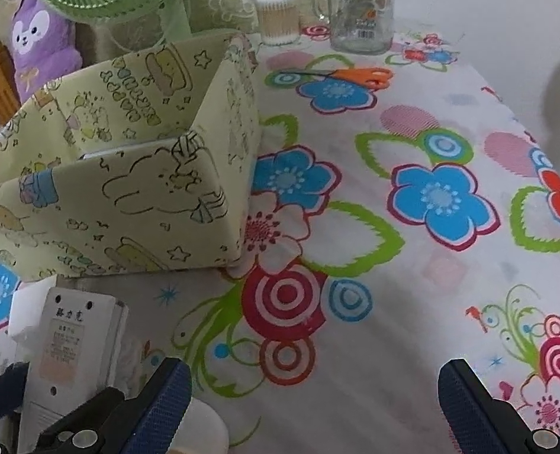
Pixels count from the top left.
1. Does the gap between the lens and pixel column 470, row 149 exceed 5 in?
yes
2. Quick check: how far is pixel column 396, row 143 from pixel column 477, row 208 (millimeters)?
89 mm
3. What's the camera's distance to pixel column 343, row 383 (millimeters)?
169 mm
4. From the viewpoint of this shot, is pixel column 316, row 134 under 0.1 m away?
no
